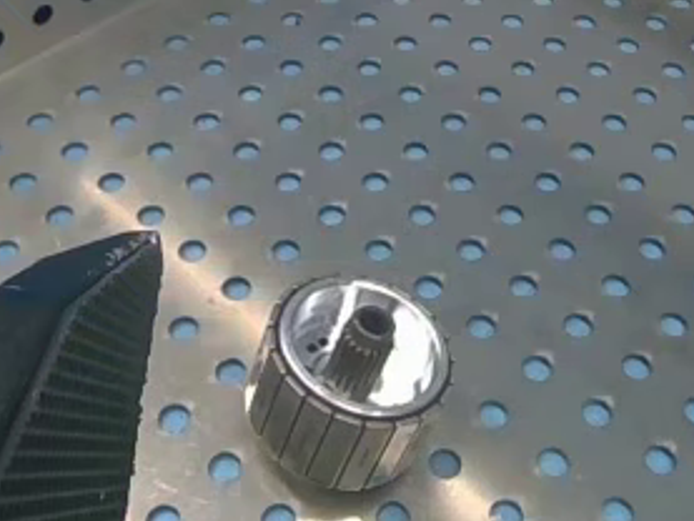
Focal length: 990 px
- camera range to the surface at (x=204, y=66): 0.301 metres
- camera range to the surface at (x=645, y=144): 0.290 metres
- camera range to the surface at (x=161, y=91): 0.294 metres
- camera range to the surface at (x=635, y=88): 0.305 metres
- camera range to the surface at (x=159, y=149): 0.280 metres
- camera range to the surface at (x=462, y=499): 0.218 metres
